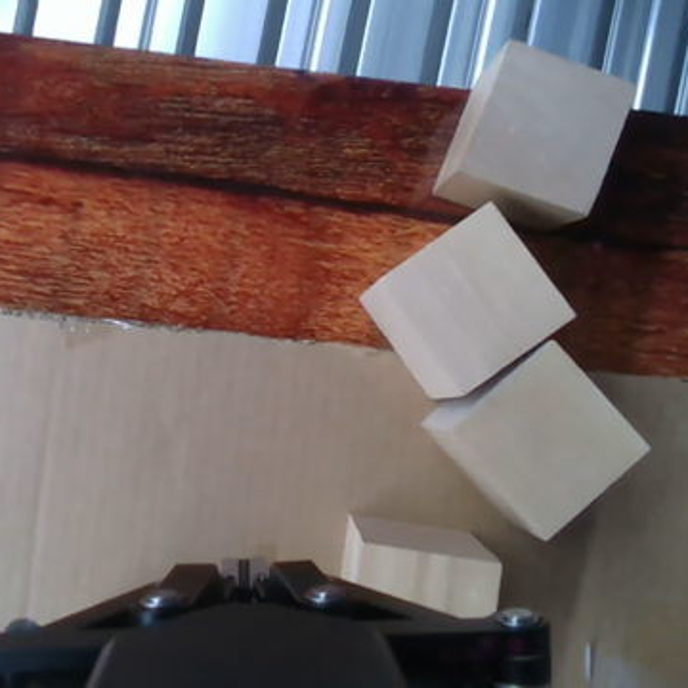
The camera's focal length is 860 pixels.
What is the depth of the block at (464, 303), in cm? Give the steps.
True span ≈ 5.9 cm
Edges: (425, 248), (507, 363)
Apparent span = √((507 - 425)² + (363 - 248)²) = 141 px
Distance = focal length × true span / apparent span = 860 × 5.9 / 141 = 36.0 cm
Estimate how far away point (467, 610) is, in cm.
35.6
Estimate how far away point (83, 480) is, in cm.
41.8
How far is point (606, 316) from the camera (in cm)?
42.6
